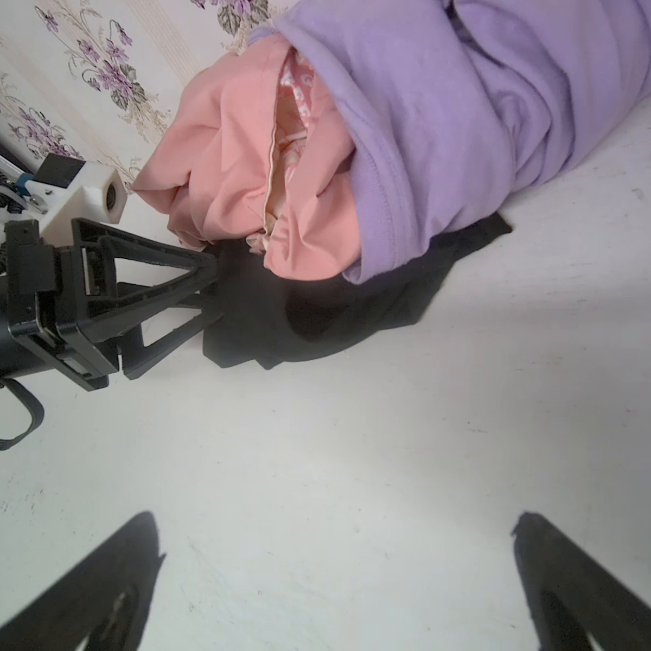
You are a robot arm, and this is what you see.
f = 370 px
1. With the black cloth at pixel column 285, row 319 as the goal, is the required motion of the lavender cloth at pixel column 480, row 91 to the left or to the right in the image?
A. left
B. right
A
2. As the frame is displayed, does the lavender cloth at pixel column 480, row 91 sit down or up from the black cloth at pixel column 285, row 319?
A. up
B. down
A
